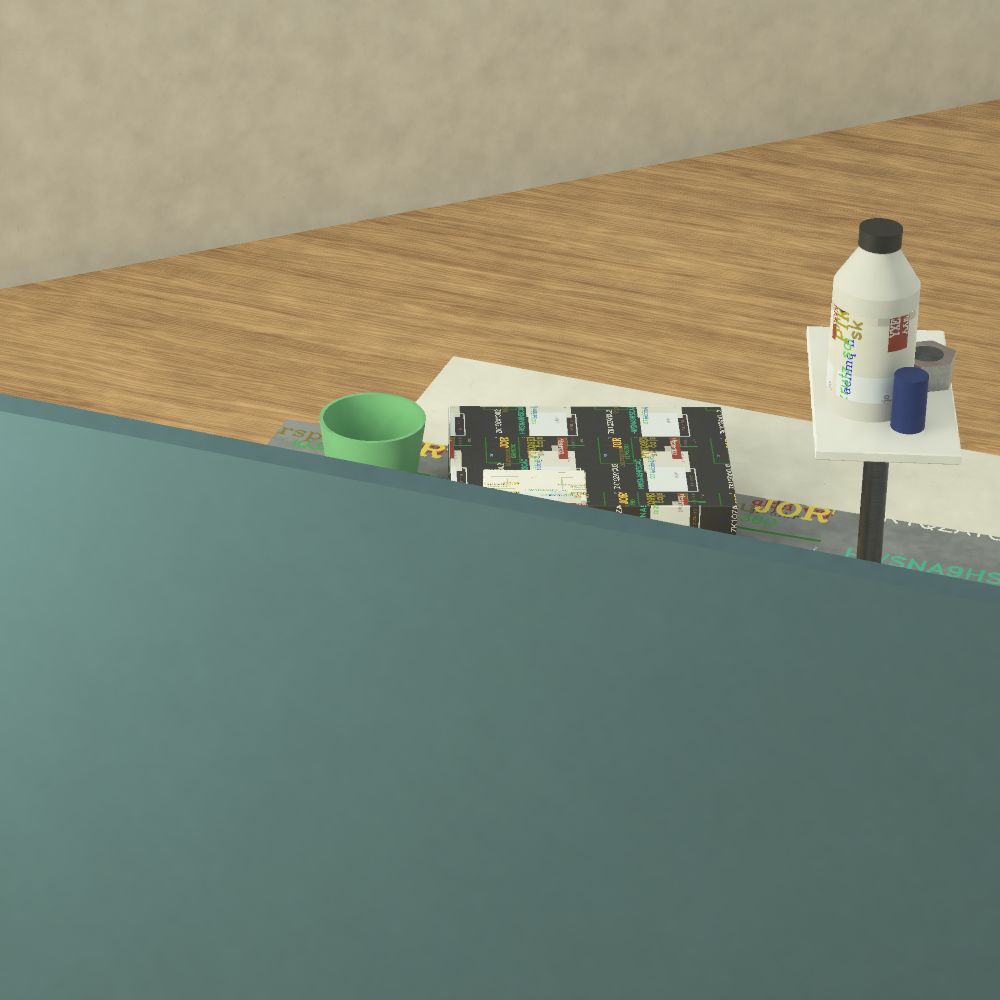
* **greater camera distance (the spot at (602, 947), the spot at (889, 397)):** The spot at (889, 397).
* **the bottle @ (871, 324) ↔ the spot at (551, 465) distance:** 0.41 m.
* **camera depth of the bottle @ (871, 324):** 2.55 m.
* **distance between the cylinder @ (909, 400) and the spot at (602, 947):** 0.53 m.
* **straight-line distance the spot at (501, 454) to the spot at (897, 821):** 0.85 m.
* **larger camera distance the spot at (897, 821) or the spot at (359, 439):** The spot at (359, 439).
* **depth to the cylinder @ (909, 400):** 2.56 m.
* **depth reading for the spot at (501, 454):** 2.89 m.
